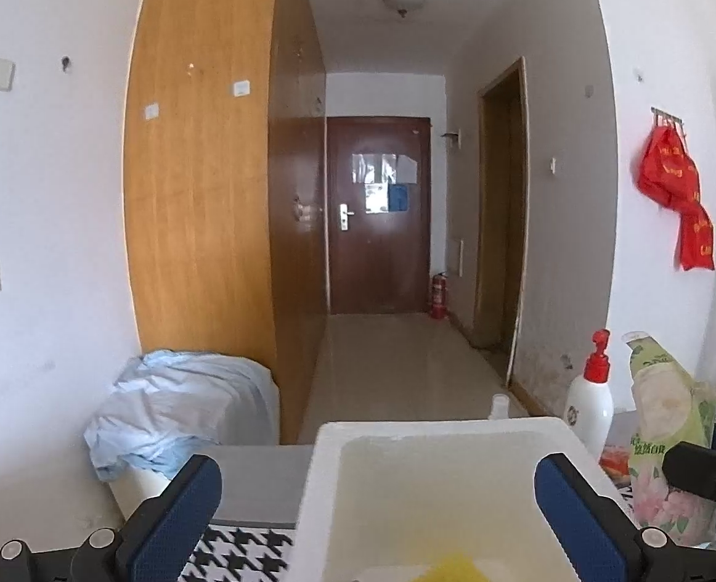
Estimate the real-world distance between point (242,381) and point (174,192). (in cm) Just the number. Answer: 73.0
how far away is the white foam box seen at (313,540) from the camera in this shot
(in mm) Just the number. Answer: 147
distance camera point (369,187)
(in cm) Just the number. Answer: 370.7
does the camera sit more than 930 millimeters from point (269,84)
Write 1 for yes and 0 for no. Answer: 1
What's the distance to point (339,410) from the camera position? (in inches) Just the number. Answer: 79.6
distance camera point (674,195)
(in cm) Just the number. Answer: 106.1
